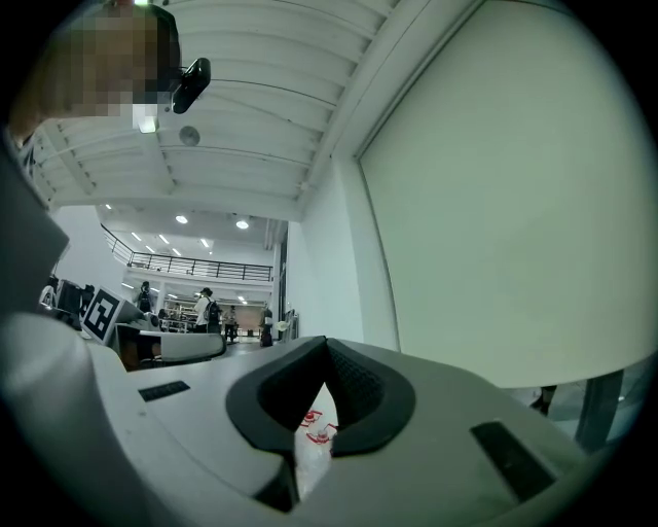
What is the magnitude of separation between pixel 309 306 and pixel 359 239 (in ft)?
2.759

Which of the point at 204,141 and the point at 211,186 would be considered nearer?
the point at 204,141

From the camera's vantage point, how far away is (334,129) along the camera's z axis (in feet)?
3.399

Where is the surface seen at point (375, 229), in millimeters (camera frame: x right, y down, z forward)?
(323, -220, 959)

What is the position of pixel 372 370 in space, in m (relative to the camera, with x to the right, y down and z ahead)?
(0.023, 0.052, 0.065)

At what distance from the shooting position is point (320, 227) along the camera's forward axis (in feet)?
4.497

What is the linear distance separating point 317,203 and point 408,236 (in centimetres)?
107.4

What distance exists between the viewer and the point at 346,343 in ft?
0.318

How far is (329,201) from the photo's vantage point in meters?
1.219

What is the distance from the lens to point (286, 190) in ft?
6.118

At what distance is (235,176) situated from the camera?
1550 mm

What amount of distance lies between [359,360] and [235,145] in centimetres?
189.0

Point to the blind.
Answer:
(514,184)

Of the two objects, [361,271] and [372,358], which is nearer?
[372,358]

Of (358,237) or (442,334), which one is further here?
(358,237)

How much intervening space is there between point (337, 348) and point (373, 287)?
741mm

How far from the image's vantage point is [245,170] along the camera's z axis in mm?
1500

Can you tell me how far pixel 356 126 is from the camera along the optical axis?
37.99 inches
